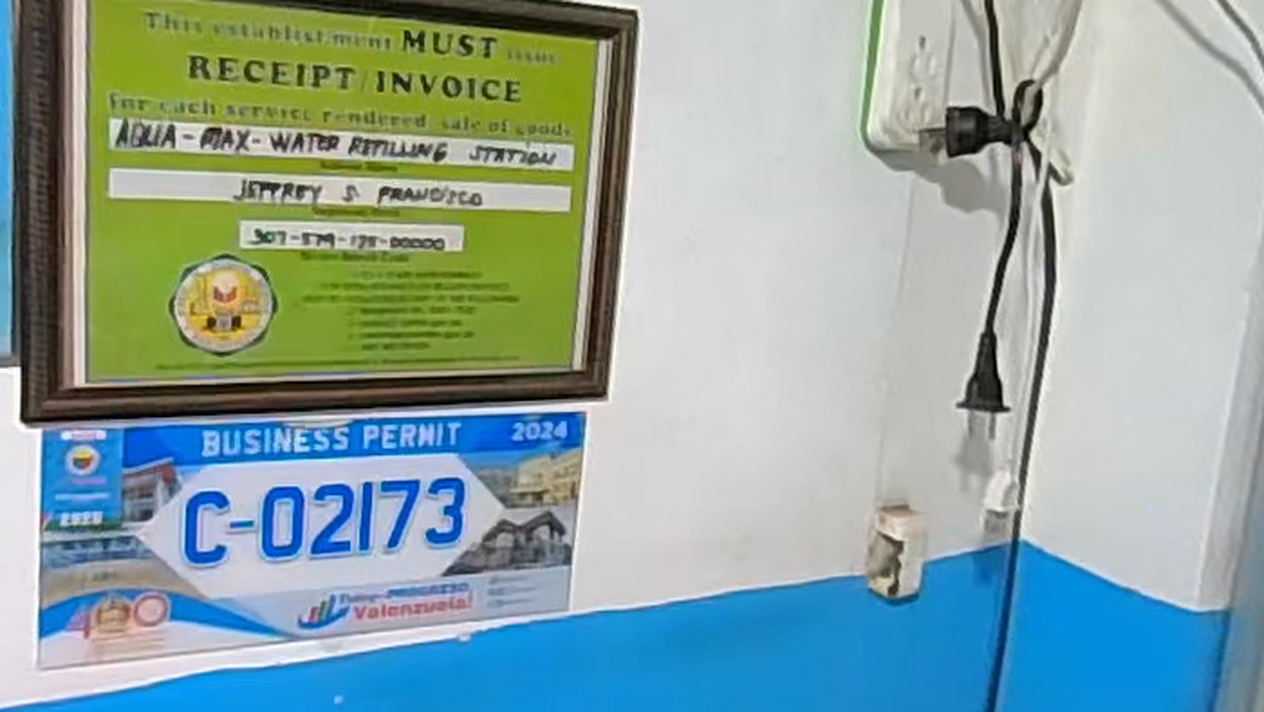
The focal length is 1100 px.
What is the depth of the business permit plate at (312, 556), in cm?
61.7
